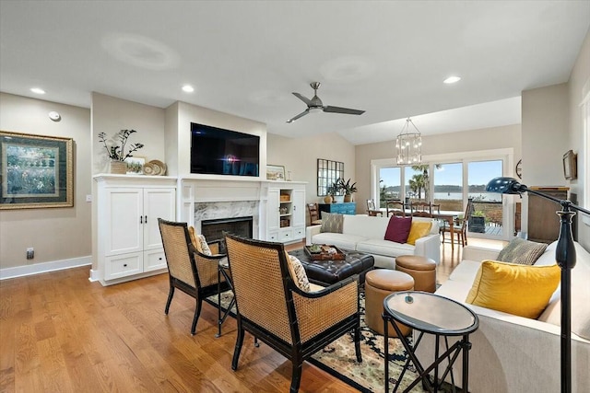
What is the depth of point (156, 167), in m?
4.285
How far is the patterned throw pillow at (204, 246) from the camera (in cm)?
257.1
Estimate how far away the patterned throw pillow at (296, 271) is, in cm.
175.4
